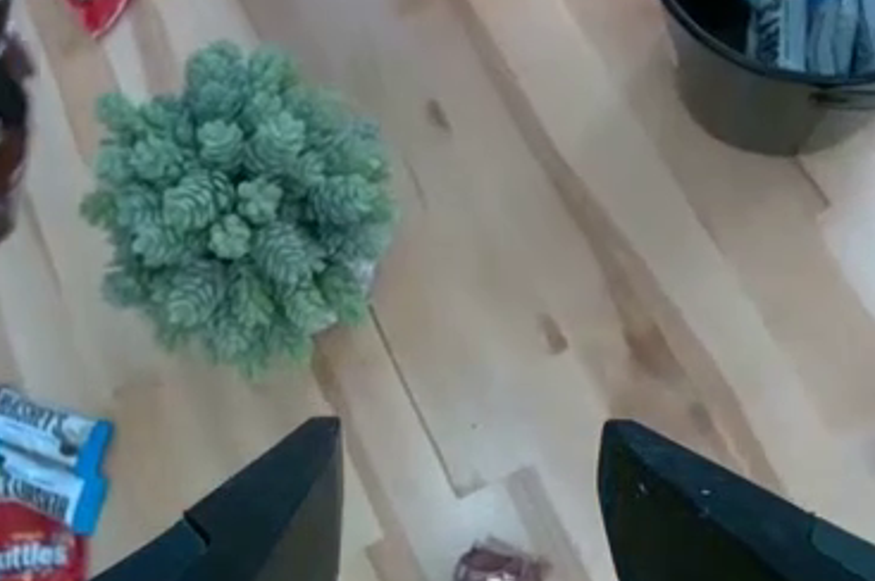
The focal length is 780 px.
I need the dark brown candy bar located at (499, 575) at the red candy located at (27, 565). Do I move it left or right in the picture?
(A) left
(B) right
Answer: A
Down or up in the image: which way moves the gripper toward the red candy?
(A) up
(B) down
Answer: B
